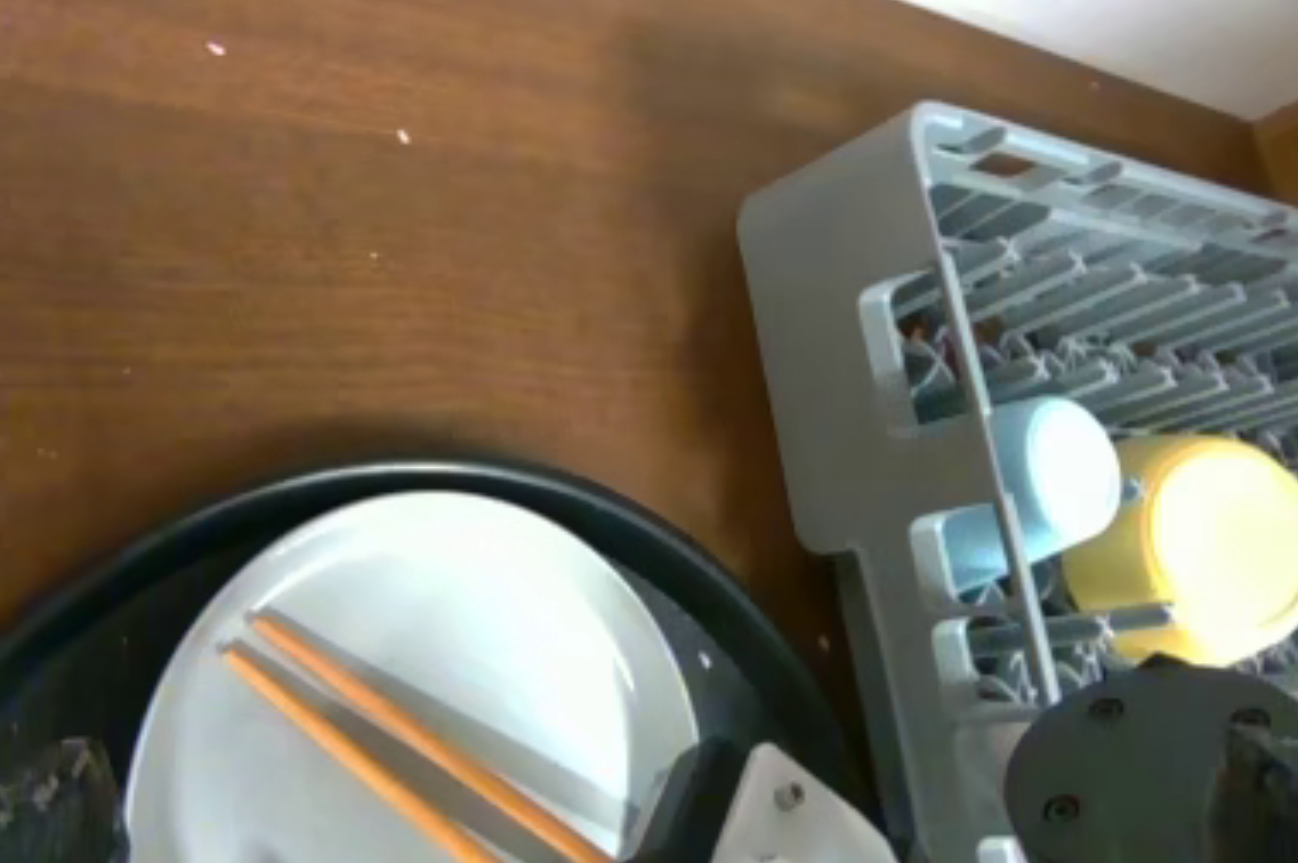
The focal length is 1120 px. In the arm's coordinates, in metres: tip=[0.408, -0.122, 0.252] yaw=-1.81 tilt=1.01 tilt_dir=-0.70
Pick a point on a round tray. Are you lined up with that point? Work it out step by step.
Round tray: at (63, 676)
Going straight down, the gripper lands at: (88, 837)
Offset right in the image ≈ -0.014 m
Offset up in the image ≈ 0.040 m
Image right, in the arm's axes = (cos(yaw), sin(yaw)) = (cos(-1.81), sin(-1.81)) = (-0.237, -0.972)
Image up, in the arm's axes = (-sin(yaw), cos(yaw)) = (0.972, -0.237)
Move = offset right × image right + offset up × image up = -0.014 × (-0.237, -0.972) + 0.040 × (0.972, -0.237) = (0.042, 0.004) m
New position = tip + move = (0.408, -0.122) + (0.042, 0.004) = (0.450, -0.118) m
Length of the move = √(0.042² + 0.004²) = 0.042 m
Lined up (within 0.02 m)? 0.042 ≥ 0.02, so no
